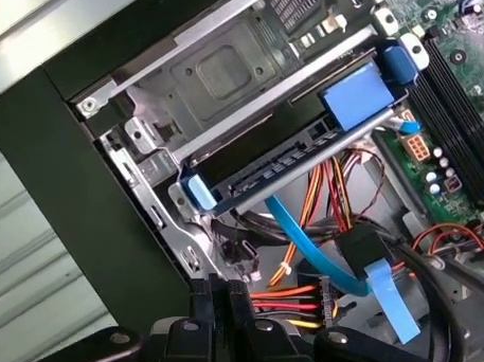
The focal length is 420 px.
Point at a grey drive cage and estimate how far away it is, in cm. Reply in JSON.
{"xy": [228, 78], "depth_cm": 34.5}
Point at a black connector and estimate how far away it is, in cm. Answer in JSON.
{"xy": [355, 247], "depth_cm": 14.3}
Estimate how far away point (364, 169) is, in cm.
34.0
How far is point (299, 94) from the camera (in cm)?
19.4
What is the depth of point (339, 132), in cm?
20.1
